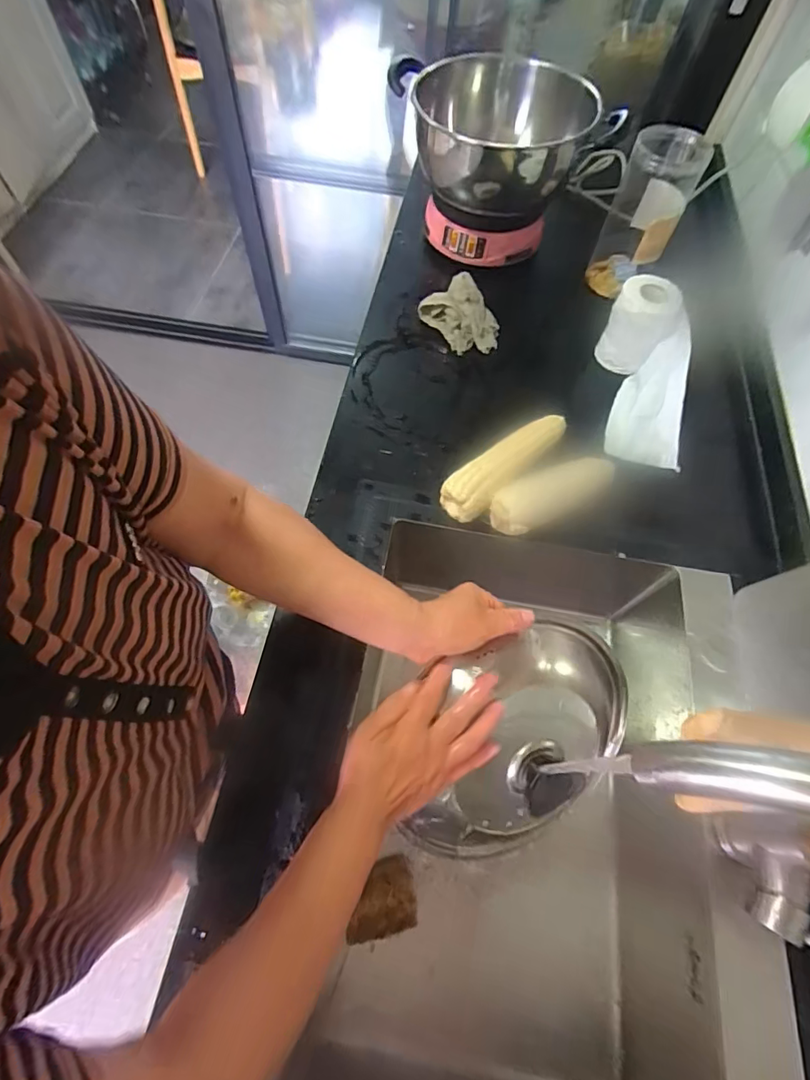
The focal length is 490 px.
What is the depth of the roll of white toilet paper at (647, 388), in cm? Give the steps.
Edges: (650, 274), (631, 462)
True size ≈ 25.5 cm
Size in the image = √((650 − 631)² + (462 − 274)²) = 189 px
Depth = focal length × true size ÷ size in the image = 490 × 25.5 ÷ 189 = 66.1 cm
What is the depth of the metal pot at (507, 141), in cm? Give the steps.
Edges: (393, 92), (600, 93)
True size ≈ 32.6 cm
Size in the image = √((600 − 393)² + (93 − 92)²) = 207 px
Depth = focal length × true size ÷ size in the image = 490 × 32.6 ÷ 207 = 77.2 cm
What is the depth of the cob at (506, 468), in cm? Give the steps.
Edges: (448, 516), (556, 414)
True size ≈ 18.5 cm
Size in the image = √((556 − 448)² + (516 − 414)²) = 149 px
Depth = focal length × true size ÷ size in the image = 490 × 18.5 ÷ 149 = 60.8 cm
